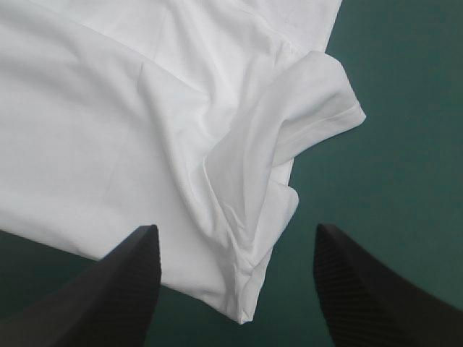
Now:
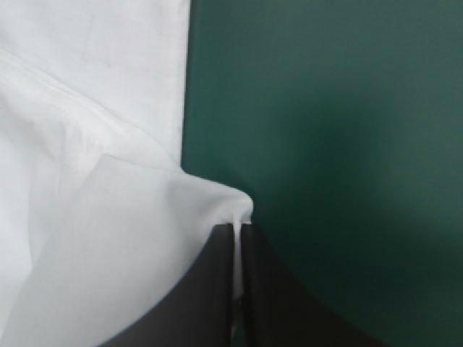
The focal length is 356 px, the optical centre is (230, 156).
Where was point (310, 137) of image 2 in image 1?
[375, 72]
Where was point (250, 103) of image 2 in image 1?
[354, 55]
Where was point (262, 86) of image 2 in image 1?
[360, 50]
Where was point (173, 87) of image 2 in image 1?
[322, 42]
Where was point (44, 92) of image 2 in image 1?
[263, 30]
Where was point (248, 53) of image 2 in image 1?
[357, 36]
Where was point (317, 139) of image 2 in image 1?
[377, 74]
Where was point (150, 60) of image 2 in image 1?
[315, 29]
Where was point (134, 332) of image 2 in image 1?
on the gripper
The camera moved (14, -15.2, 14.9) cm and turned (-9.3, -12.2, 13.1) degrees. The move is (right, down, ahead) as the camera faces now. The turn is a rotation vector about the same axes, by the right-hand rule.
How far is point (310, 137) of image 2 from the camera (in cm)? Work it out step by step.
In image 1: (375, 72)
Lens distortion: small
With the camera's turn undone = (375, 72) rotated by (9.3, 12.2, -13.1) degrees = (451, -53)
Parallax in y = -53 − 137 = -190 px
Pixels from centre = -53 − 156 = -209 px
Depth = (focal length × move down − pixels from centre × move ahead) / parallax = (356 × (-15.2) − (-209) × 14.9) / (-190) = (-5411.2 − (-3114.1)) / (-190) = -2297.1 / (-190) = 12.1 cm
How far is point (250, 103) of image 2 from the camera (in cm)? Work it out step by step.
In image 1: (354, 55)
Lens distortion: small
With the camera's turn undone = (354, 55) rotated by (9.3, 12.2, -13.1) degrees = (420, -66)
Parallax in x = 420 − 250 = 170 px
Pixels from centre = 420 − 230 = 190 px
Depth = (focal length × move right − pixels from centre × move ahead) / parallax = (356 × 14 − 190 × 14.9) / 170 = (4984 − 2831) / 170 = 2153 / 170 = 12.7 cm
